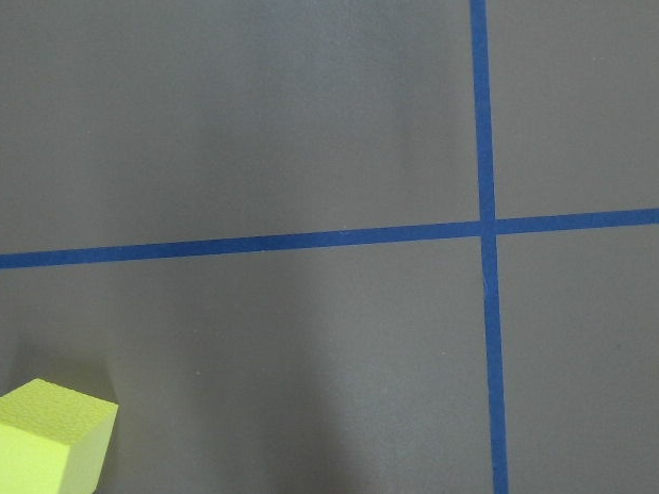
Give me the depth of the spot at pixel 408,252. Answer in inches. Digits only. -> 12.8
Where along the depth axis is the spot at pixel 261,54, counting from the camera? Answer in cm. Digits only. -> 32.0
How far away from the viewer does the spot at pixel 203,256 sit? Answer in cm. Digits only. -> 33.0
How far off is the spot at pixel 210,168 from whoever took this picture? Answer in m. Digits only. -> 0.326
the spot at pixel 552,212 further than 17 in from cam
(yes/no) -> No
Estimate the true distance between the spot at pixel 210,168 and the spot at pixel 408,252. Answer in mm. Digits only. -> 143
